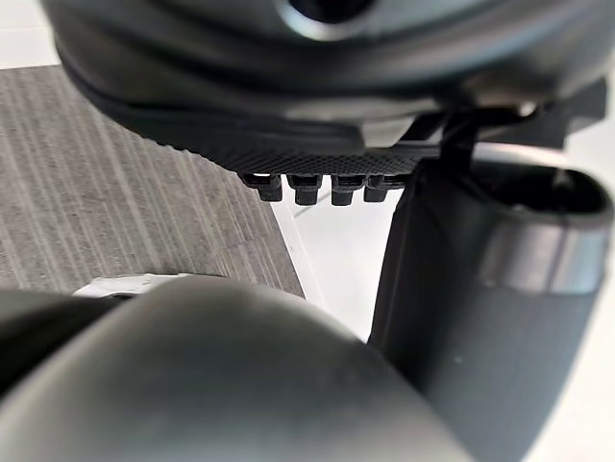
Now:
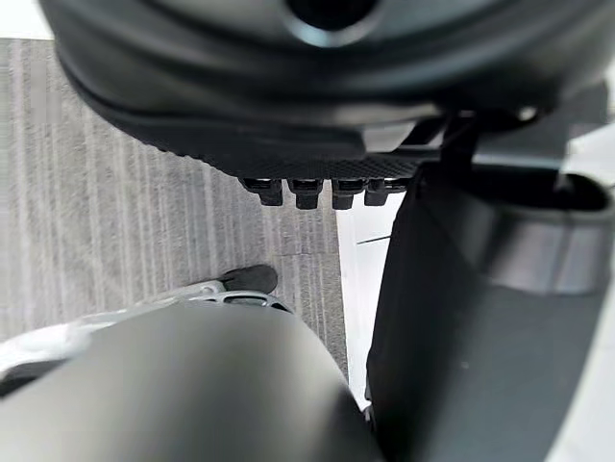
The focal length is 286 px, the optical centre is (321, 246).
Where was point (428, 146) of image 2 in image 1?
on the gripper
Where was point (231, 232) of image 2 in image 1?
[169, 238]
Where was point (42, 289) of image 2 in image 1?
out of view
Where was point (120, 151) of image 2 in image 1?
[22, 186]
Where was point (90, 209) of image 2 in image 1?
[7, 254]
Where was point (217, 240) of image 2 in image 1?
[158, 249]
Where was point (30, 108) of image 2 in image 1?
out of view
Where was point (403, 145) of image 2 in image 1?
on the gripper
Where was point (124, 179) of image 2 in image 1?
[35, 213]
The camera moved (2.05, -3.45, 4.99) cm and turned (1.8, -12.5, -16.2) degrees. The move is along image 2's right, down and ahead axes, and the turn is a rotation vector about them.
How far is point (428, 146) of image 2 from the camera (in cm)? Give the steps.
Match in image 1: it moves with the camera, so can't triangulate
Depth by eye ≈ 6.2 cm
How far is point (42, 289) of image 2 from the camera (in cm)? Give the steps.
Match in image 1: out of view, so can't triangulate
Depth by eye ≈ 46.9 cm
